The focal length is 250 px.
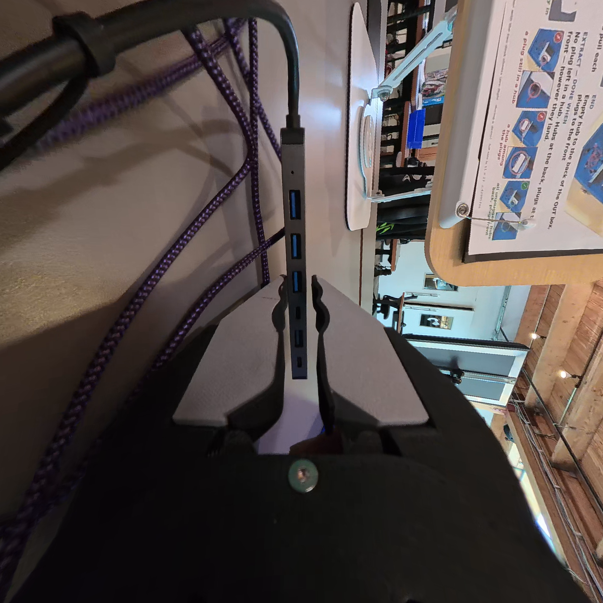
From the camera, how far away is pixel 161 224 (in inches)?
3.50

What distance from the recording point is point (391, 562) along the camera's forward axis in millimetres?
40

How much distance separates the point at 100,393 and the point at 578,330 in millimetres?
6239

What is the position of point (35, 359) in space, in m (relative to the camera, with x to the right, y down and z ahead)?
(-0.065, 0.014, 0.062)

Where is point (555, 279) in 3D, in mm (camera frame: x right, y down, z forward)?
(283, -24, 282)

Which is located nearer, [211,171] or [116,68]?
[116,68]

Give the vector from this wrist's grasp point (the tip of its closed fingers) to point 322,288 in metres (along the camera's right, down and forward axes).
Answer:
(0.010, 0.008, -0.034)

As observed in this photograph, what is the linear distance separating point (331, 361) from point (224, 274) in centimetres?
6.7

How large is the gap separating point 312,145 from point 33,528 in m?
0.236

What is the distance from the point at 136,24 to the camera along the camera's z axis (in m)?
0.047

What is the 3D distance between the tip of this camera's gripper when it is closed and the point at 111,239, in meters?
0.096

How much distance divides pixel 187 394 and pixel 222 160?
9.8 centimetres

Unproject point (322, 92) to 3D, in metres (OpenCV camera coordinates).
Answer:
(0.017, -0.172, 0.208)

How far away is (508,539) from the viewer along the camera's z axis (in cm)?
4.3

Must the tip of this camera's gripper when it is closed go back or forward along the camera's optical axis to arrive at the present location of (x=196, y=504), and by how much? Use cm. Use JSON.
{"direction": "back", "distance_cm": 10.7}

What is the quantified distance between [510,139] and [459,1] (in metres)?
0.116

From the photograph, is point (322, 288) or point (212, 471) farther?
point (322, 288)

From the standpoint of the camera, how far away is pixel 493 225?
250 millimetres

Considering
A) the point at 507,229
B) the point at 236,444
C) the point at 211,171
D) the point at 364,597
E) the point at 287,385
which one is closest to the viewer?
the point at 364,597

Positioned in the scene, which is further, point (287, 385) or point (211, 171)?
point (287, 385)

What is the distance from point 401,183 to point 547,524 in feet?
16.608

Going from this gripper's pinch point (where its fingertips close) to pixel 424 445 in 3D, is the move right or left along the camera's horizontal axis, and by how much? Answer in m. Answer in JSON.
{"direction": "right", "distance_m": 0.029}

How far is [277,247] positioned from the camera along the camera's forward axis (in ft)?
0.541

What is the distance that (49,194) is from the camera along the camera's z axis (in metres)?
0.061

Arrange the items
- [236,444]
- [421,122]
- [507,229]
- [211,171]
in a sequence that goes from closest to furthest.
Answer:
[236,444] → [211,171] → [507,229] → [421,122]

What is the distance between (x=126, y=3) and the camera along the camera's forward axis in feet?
0.233

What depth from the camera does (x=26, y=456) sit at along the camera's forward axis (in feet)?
0.202
